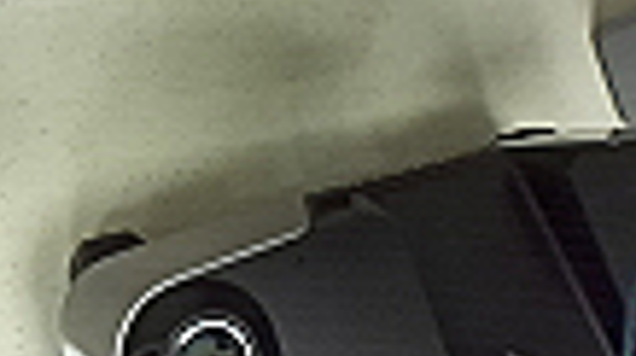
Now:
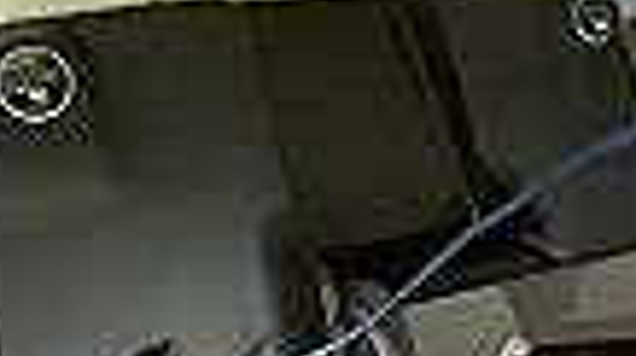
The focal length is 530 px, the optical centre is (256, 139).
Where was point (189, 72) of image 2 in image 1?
[359, 311]
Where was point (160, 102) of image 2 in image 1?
[334, 353]
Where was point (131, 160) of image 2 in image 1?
out of view
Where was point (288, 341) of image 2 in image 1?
out of view
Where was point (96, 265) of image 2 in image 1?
out of view
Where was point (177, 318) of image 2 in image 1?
out of view
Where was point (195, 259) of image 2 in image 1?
out of view
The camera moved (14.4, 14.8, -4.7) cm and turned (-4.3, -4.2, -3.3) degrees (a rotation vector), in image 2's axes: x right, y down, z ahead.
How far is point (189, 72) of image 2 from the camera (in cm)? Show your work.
Match in image 1: (359, 311)
Lens distortion: small
With the camera's turn undone = (359, 311) rotated by (4.3, 4.2, 3.3) degrees = (388, 277)
Disparity in y = 277 - 72 = 205 px
Pixels from centre = 277 - 139 = 138 px
Depth = (focal length * move down - pixels from centre * move ahead) / disparity = (530 * 14.8 - 138 * (-4.7)) / 205 = (7844 - (-648.6)) / 205 = 8492.6 / 205 = 41.4 cm
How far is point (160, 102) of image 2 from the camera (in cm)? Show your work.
Match in image 1: (334, 353)
Lens distortion: small
With the camera's turn undone = (334, 353) rotated by (4.3, 4.2, 3.3) degrees = (360, 316)
Disparity in y = 316 - 102 = 214 px
Pixels from centre = 316 - 139 = 177 px
Depth = (focal length * move down - pixels from centre * move ahead) / disparity = (530 * 14.8 - 177 * (-4.7)) / 214 = (7844 - (-831.9)) / 214 = 8675.9 / 214 = 40.5 cm
